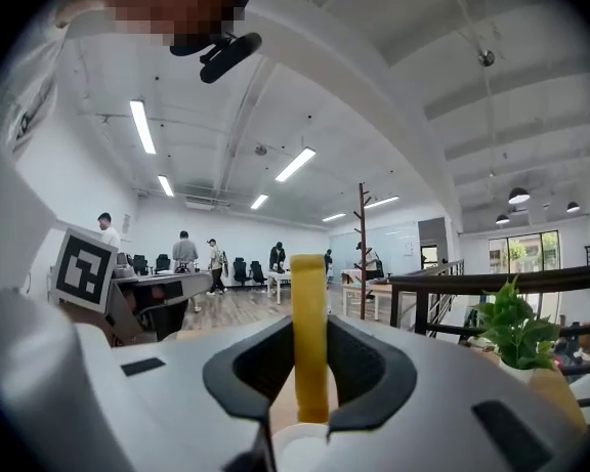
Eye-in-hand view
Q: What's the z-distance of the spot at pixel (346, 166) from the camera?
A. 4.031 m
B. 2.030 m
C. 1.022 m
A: A.
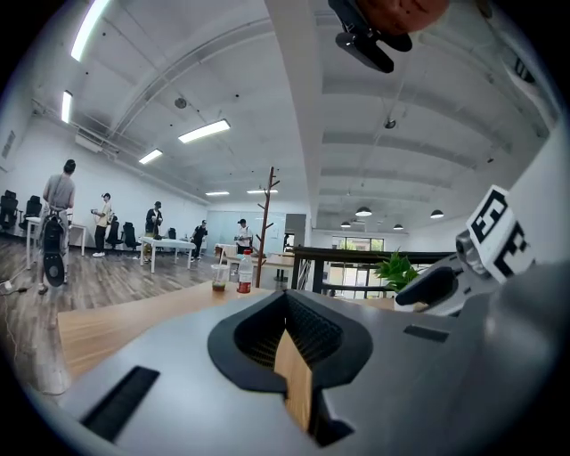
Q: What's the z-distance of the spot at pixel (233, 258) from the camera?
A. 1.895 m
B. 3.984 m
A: A.
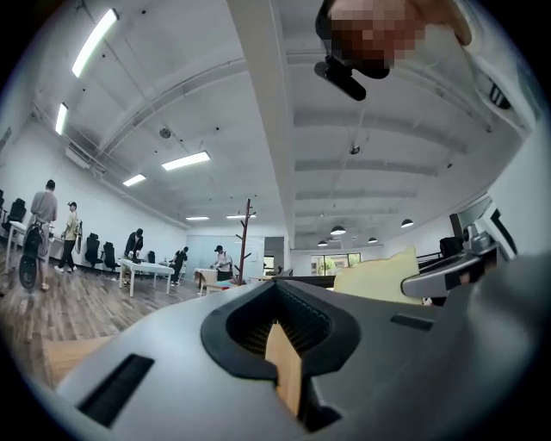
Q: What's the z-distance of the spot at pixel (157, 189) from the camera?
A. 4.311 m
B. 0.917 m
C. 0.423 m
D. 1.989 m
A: A.
